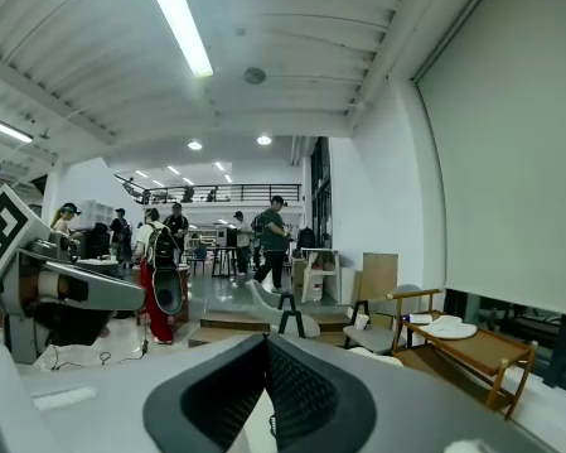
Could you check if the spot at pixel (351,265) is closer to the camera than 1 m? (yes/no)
No
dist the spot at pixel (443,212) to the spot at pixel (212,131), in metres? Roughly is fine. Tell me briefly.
Around 2.8 m.
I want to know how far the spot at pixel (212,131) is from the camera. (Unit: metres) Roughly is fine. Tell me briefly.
2.5 m.
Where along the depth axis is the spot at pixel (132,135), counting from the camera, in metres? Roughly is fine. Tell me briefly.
2.4 m.
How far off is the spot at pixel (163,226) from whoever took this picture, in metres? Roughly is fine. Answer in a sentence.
I'd estimate 1.9 m.
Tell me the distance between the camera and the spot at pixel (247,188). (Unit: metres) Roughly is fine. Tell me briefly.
Around 4.9 m.
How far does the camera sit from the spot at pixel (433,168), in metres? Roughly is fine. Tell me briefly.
Approximately 1.3 m.
